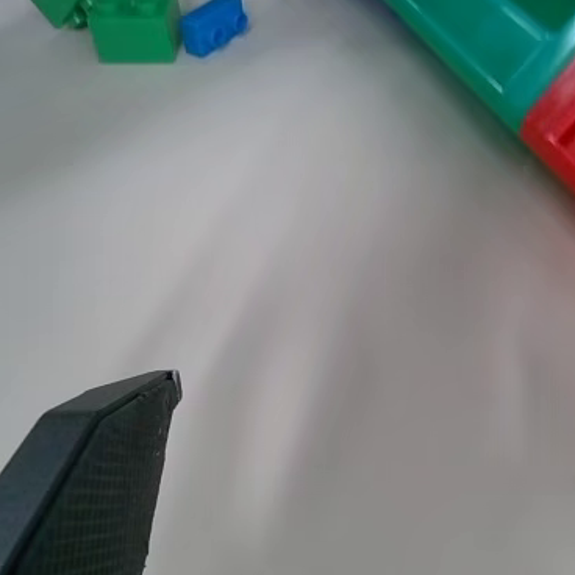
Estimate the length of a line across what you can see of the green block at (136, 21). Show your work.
Physical size ≈ 3.5 cm
Edge pixels: (89, 21), (178, 21)
Size in the image = 178 - 89 = 89 px
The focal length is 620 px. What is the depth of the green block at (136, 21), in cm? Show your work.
Distance from the camera = focal length × physical size / size in the image = 620 × 3.5 / 89 = 24.4 cm
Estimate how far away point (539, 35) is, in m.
0.192
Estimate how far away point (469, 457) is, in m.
0.155
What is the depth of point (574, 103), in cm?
18.0
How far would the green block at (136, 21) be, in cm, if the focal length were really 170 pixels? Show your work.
Distance from the camera = focal length × physical size / size in the image = 170 × 3.5 / 89 = 6.7 cm
